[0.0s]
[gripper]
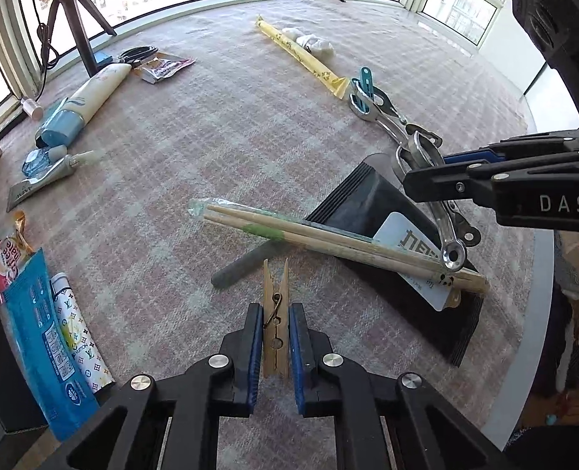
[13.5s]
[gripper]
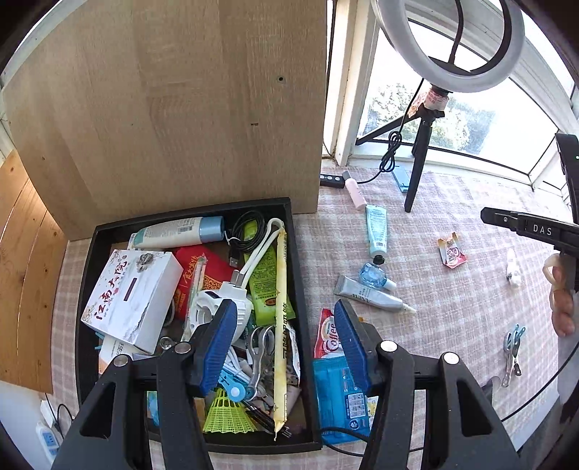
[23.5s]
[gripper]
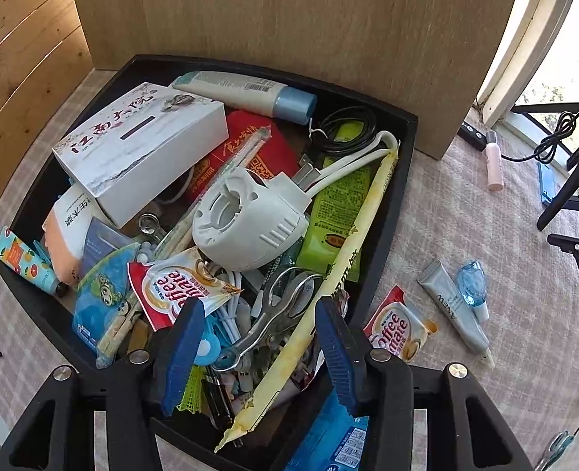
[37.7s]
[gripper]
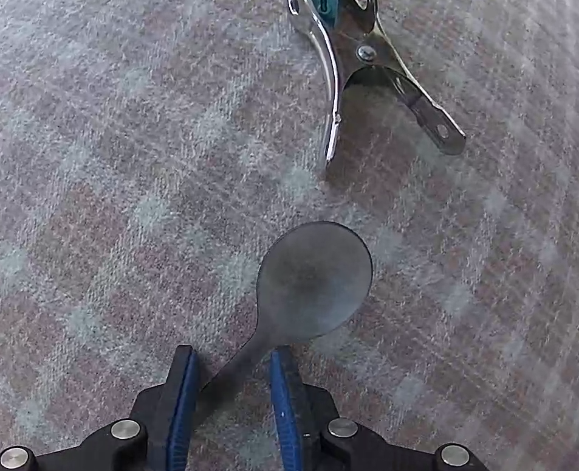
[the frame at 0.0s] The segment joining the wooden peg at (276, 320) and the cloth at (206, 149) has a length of 141 millimetres.
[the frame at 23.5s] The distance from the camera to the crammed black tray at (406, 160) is 202 millimetres.
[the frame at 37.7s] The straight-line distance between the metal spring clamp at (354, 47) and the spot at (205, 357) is 136 millimetres.
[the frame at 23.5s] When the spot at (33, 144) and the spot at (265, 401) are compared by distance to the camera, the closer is the spot at (265, 401).
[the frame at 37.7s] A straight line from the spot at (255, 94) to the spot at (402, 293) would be 93 millimetres long.
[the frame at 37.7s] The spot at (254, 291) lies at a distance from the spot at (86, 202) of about 67 millimetres.
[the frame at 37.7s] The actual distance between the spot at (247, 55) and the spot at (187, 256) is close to 86 millimetres.
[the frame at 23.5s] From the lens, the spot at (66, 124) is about 282 millimetres away.
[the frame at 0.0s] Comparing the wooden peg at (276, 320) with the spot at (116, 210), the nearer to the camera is the wooden peg at (276, 320).
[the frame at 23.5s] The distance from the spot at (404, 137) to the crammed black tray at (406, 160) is 27 millimetres.
